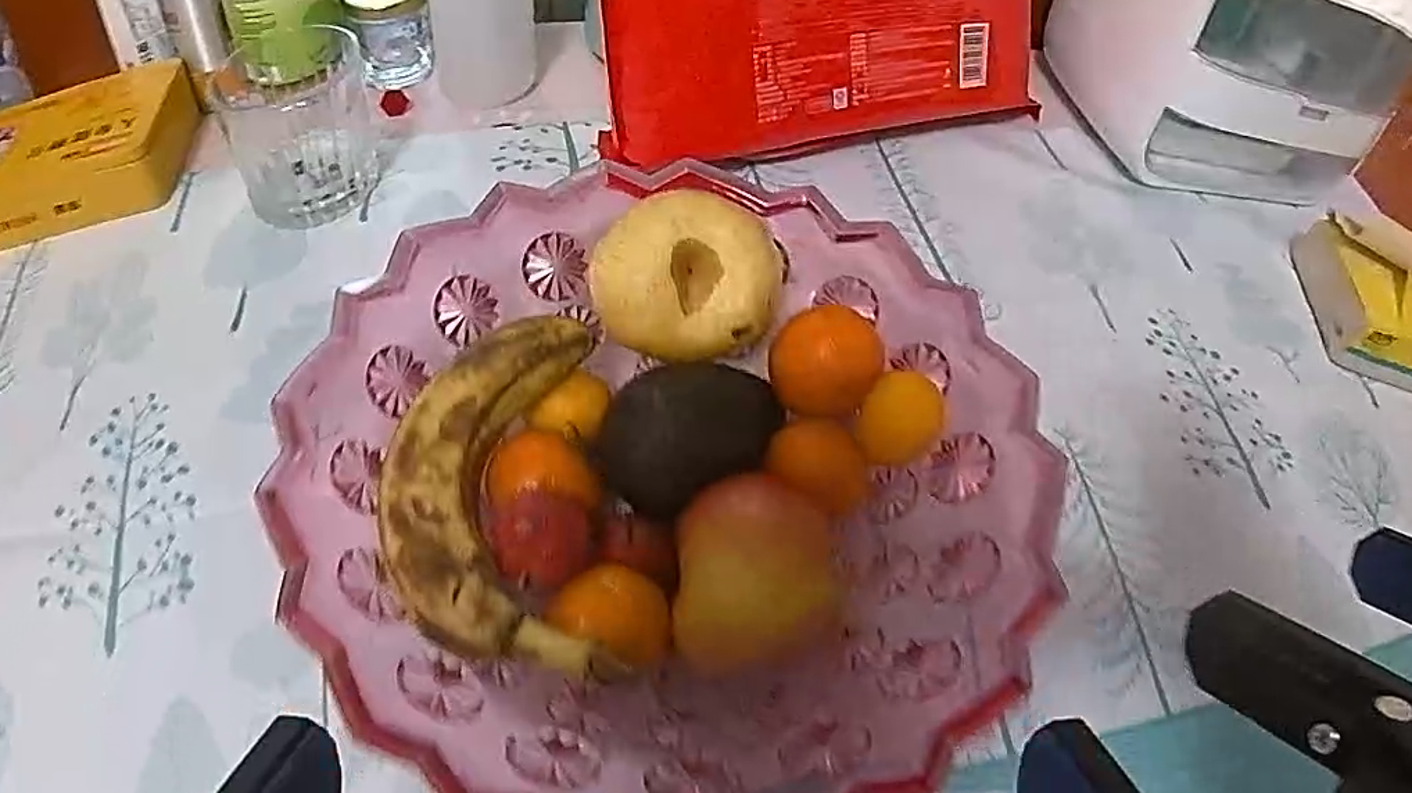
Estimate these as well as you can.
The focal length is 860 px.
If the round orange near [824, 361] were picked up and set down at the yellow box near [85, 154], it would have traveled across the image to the left.
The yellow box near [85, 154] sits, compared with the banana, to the left in the photo.
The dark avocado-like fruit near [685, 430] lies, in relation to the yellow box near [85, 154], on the right side of it in the image.
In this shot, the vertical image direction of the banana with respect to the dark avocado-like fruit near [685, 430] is down.
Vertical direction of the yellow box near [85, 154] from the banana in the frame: up
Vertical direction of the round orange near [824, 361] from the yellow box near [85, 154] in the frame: down
